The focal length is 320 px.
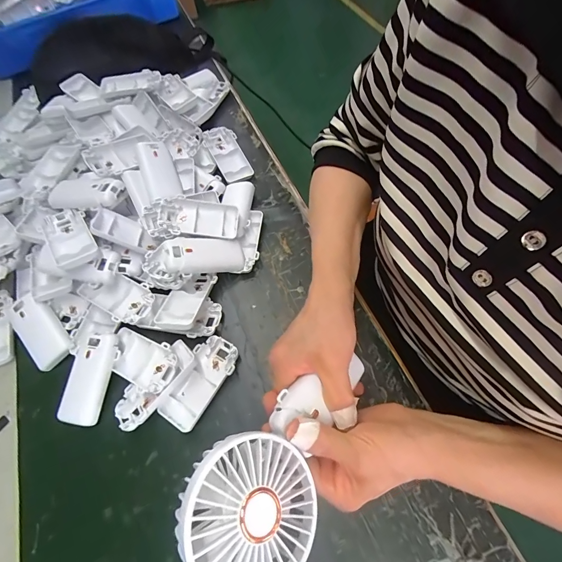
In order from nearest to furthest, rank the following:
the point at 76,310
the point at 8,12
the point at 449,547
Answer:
the point at 449,547 < the point at 76,310 < the point at 8,12

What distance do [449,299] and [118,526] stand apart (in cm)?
34.7

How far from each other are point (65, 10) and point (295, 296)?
2.581 feet

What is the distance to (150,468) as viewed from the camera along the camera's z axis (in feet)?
1.026

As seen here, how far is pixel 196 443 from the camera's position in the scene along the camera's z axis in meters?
0.319

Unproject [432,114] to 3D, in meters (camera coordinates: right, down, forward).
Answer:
(0.103, -0.114, 0.213)

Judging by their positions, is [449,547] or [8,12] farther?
[8,12]

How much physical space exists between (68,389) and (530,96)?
17.71 inches

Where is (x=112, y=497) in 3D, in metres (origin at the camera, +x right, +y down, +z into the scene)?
(-0.157, 0.202, 0.304)

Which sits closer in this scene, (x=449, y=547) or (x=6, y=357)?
(x=449, y=547)

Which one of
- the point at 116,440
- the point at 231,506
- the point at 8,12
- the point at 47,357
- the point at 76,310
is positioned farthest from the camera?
the point at 8,12

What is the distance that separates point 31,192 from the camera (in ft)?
1.405

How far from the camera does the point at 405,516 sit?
28.4cm

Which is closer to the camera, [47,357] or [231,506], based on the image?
[231,506]

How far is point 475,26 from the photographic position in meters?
0.176

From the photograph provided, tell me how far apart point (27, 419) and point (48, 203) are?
25.6 cm

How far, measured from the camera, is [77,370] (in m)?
0.345

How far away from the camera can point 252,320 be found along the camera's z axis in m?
0.373

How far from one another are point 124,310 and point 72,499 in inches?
7.27

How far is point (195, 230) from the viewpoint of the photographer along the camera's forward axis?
1.261ft

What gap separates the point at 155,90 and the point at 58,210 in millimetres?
267

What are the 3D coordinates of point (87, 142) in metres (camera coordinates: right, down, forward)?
(-0.294, -0.211, 0.485)

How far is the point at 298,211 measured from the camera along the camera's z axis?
1.453 feet
